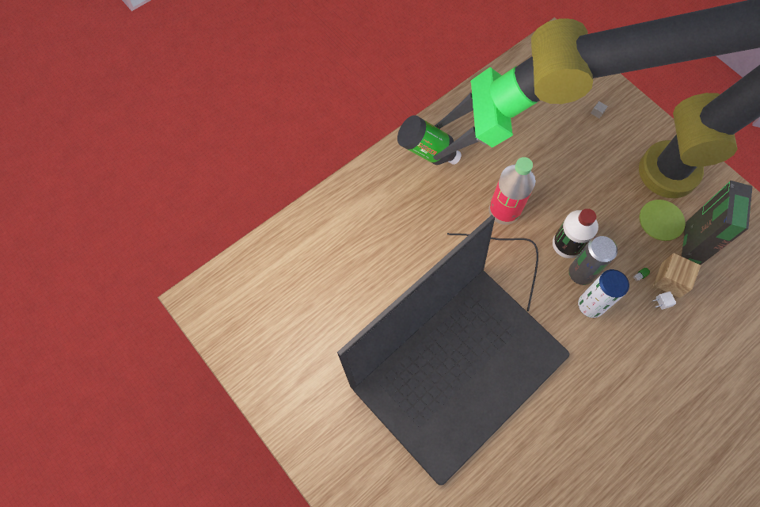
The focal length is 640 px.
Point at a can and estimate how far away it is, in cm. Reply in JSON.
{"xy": [603, 293], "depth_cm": 112.4}
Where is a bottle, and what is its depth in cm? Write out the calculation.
Pixel: (512, 192)
Edges: (498, 183), (528, 198)
Apparent size = sqrt((528 - 498)**2 + (198 - 183)**2) = 34 px
Physical size ~ 6.2 cm
Distance = focal length * physical size / apparent size = 640 * 6.2 / 34 = 116.7 cm
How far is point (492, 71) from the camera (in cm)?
118.2
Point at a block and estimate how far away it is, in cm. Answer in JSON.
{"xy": [598, 109], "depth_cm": 139.3}
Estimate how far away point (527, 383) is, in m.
1.176
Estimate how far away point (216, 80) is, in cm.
253.5
